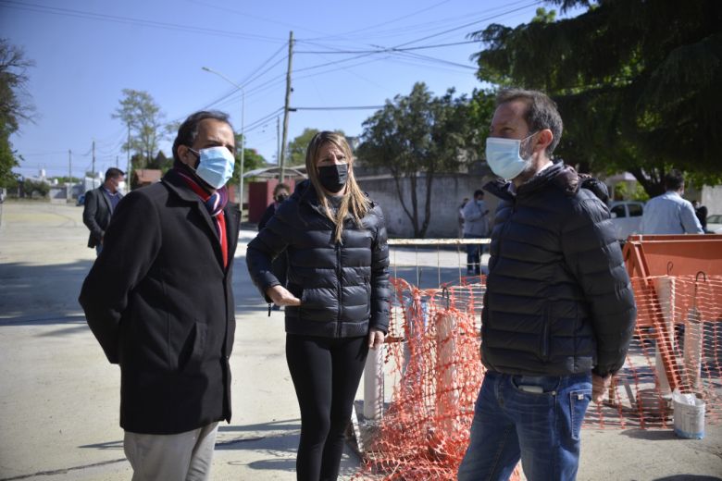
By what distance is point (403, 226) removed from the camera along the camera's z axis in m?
30.1

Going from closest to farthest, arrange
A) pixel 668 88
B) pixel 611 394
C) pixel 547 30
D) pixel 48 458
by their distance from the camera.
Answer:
pixel 48 458, pixel 611 394, pixel 668 88, pixel 547 30

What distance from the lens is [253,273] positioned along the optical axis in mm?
2906

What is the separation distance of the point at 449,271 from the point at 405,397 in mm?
10800

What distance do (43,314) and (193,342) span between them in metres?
6.85

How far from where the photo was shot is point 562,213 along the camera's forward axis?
204 centimetres

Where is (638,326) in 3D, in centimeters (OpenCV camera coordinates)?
(217, 68, 452)

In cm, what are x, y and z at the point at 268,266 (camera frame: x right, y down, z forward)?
(-47, 13, 294)

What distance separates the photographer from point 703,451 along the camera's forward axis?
3.84 metres

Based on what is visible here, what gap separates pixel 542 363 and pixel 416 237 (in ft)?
86.4

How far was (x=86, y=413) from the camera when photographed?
432 cm

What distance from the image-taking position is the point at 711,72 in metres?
8.58

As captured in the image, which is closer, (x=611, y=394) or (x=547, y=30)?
(x=611, y=394)

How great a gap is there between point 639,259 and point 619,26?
7.58 metres

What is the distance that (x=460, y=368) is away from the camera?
359 centimetres

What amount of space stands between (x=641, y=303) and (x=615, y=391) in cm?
77

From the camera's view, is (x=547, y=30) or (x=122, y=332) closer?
(x=122, y=332)

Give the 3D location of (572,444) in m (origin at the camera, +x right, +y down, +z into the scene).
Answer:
(0.76, 0.73, 2.07)

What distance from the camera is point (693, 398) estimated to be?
13.5 feet

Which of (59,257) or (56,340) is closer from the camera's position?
(56,340)

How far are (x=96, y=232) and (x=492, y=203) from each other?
21.6 metres

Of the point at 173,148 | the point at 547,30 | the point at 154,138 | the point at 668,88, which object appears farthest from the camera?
the point at 154,138

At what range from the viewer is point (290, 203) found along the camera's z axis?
2.96 meters
